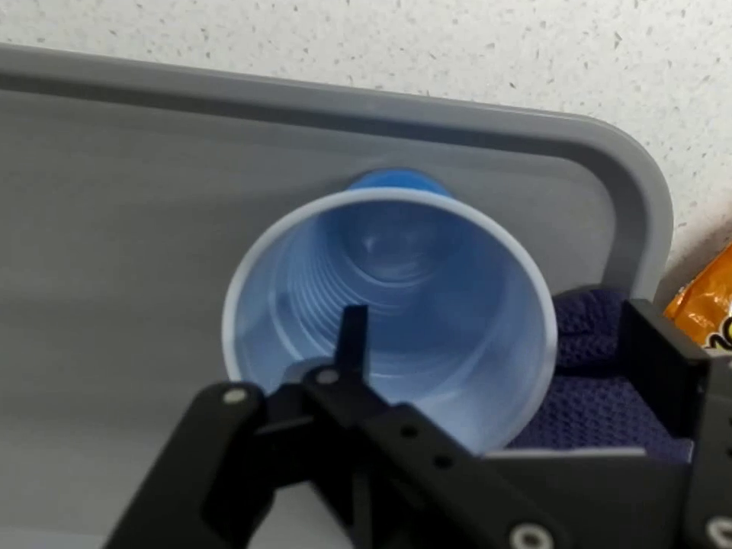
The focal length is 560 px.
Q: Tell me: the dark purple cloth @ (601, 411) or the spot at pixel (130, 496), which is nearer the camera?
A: The dark purple cloth @ (601, 411)
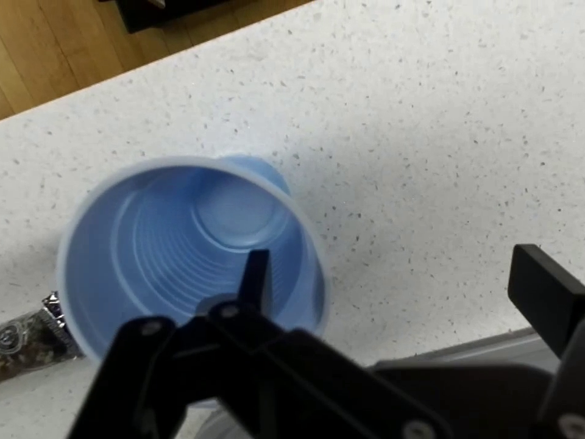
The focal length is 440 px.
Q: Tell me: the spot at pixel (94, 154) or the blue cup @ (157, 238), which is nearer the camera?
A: The blue cup @ (157, 238)
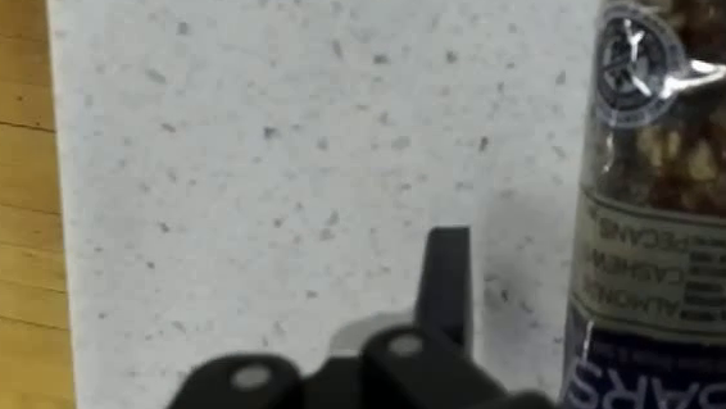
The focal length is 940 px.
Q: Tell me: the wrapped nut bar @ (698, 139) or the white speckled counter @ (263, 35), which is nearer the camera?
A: The wrapped nut bar
